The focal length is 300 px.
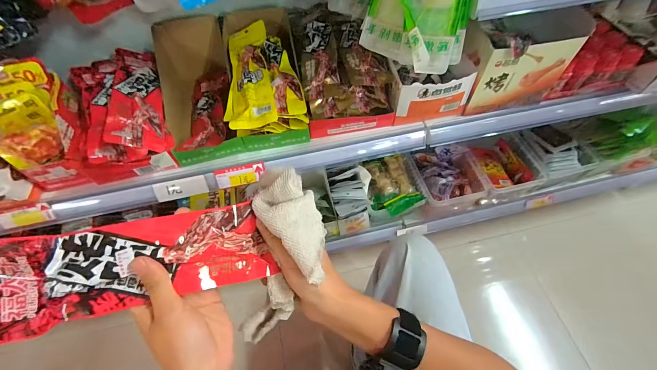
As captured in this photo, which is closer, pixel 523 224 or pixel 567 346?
pixel 567 346

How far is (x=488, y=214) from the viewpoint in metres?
0.93

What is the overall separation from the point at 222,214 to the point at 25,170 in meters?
0.44

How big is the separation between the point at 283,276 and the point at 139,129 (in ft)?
1.13

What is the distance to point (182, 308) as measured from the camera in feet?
0.77

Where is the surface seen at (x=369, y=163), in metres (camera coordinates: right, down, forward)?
(0.112, -0.059, 0.823)

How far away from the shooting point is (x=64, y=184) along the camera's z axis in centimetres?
52.2

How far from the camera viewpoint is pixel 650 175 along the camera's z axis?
99.1 centimetres

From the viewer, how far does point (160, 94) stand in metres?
0.53

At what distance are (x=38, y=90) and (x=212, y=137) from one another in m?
0.26

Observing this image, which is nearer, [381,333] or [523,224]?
[381,333]

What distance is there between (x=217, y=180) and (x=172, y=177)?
0.262 ft

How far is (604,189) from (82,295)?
1.43 metres

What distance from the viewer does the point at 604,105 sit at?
643 mm

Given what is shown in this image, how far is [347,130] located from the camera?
22.33 inches

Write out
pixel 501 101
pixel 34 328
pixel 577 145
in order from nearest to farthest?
pixel 34 328 → pixel 501 101 → pixel 577 145

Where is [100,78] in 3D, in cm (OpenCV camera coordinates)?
(-39.9, -18.7, 52.2)

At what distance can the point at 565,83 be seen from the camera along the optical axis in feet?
1.94

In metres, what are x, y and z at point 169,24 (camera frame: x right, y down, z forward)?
(-0.308, -0.310, 0.576)

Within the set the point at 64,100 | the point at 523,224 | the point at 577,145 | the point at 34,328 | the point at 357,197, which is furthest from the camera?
the point at 523,224

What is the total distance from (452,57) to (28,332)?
1.734ft

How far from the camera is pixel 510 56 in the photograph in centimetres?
48.5

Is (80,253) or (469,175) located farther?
(469,175)
